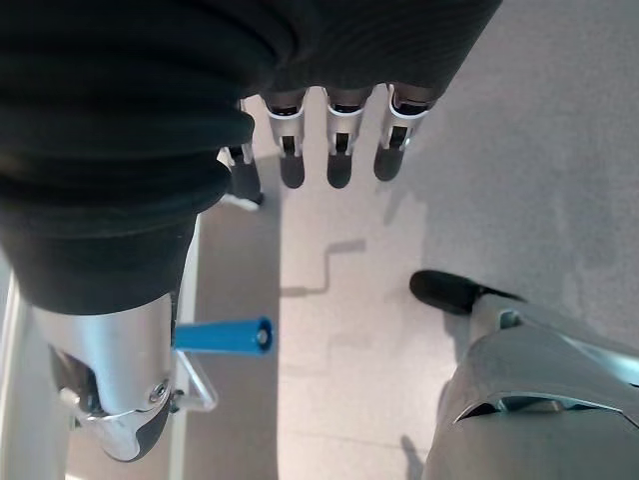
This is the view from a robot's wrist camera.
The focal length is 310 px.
Given the spot at pixel [622, 208] and the spot at pixel [26, 402], the farther one from the lens is the spot at pixel [622, 208].
The photo places the spot at pixel [364, 391] at a depth of 60 centimetres.
The spot at pixel [298, 138] and the spot at pixel [123, 263] differ in depth, and the closer of them is the spot at pixel [123, 263].
